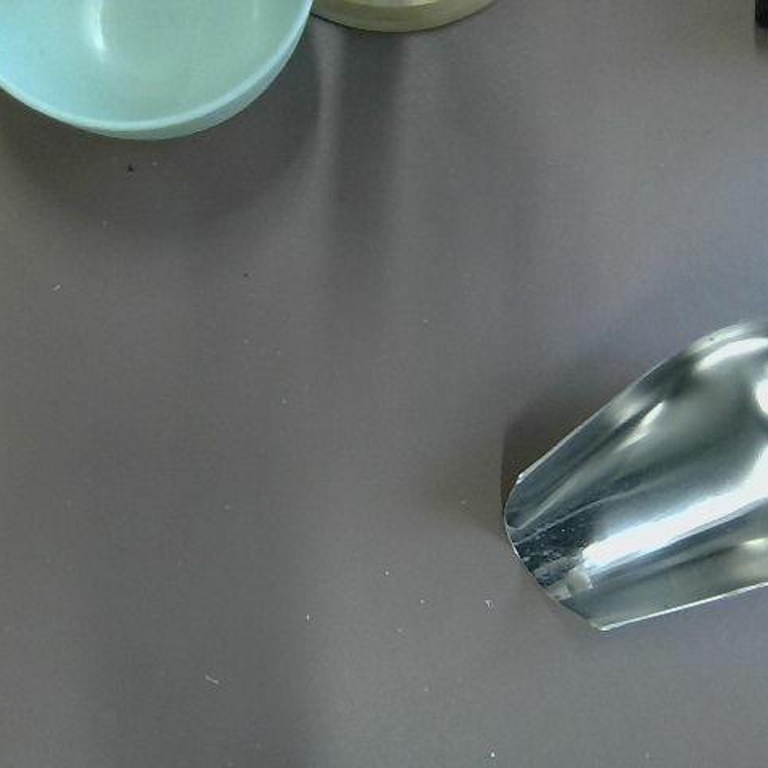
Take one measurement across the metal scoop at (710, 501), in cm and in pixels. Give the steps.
Physical span ≈ 9.6 cm
Edge pixels: (667, 361), (738, 592)
Apparent span = √((738 − 667)² + (592 − 361)²) = 242 px
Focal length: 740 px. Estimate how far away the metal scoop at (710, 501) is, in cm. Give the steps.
Depth = focal length × physical span ÷ apparent span = 740 × 9.6 ÷ 242 = 29.4 cm
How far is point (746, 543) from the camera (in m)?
0.295
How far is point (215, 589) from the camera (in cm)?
30.8
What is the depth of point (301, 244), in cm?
31.1
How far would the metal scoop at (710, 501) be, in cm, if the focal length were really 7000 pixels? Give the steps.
Depth = focal length × physical span ÷ apparent span = 7000 × 9.6 ÷ 242 = 277.7 cm
